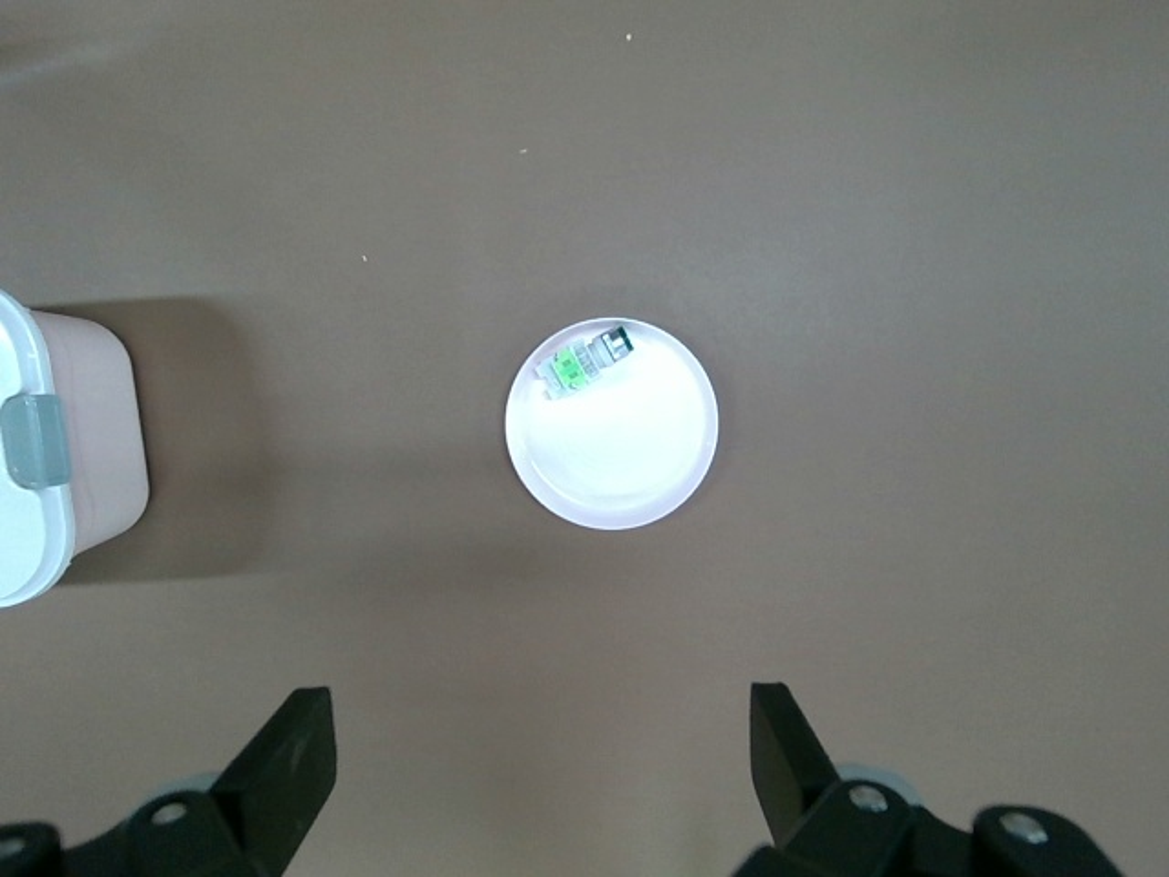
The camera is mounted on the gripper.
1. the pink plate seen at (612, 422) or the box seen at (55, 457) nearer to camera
The box
